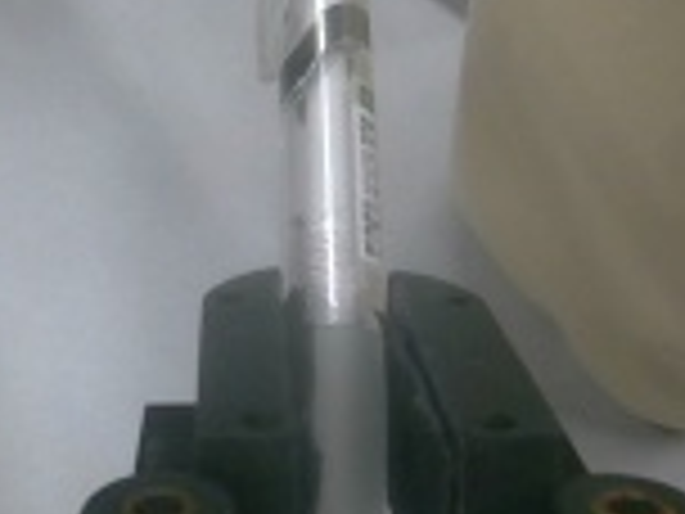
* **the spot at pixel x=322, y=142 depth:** 9.8 centimetres
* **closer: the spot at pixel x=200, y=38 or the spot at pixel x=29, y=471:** The spot at pixel x=29, y=471
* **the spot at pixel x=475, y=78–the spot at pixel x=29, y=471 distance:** 11.4 centimetres
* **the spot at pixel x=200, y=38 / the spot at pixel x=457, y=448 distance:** 18.5 centimetres
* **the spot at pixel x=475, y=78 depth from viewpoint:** 17.0 centimetres
